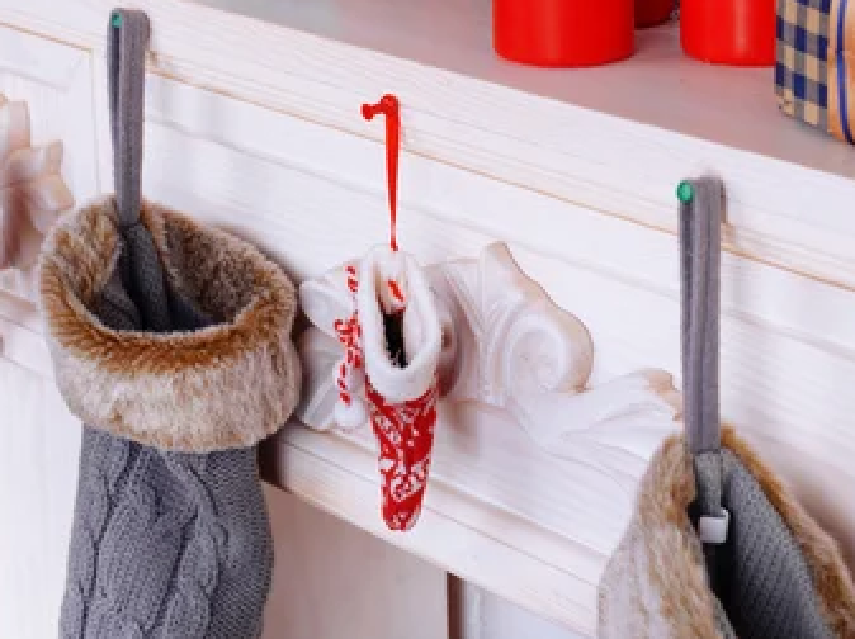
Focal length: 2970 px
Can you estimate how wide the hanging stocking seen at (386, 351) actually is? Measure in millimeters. About 48 mm
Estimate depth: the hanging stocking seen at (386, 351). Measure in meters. About 1.472 m
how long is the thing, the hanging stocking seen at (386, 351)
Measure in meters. About 0.210 m
